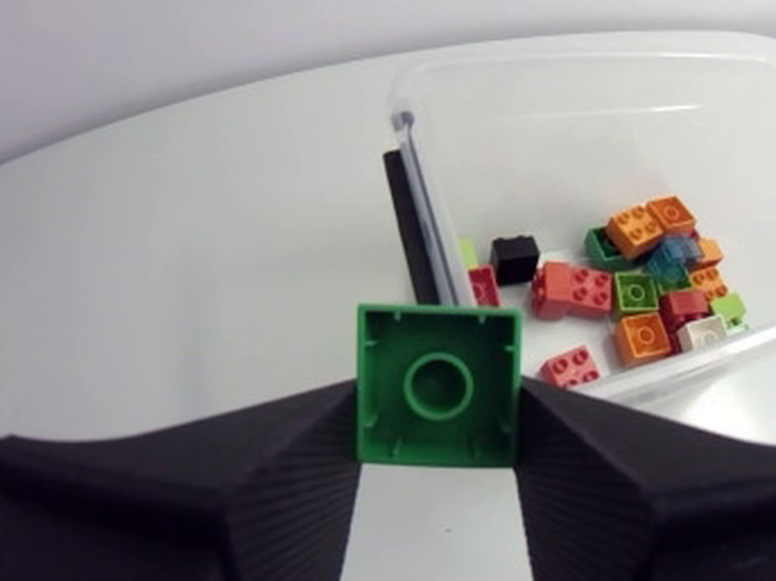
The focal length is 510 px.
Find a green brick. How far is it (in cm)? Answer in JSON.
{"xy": [440, 351], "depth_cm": 9.9}
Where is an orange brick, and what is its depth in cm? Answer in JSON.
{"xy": [641, 335], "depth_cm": 34.9}
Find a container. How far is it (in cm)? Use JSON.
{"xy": [550, 136], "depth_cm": 30.8}
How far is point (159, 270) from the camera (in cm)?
38.3
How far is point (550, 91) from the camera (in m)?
0.281
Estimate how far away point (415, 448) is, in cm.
9.7
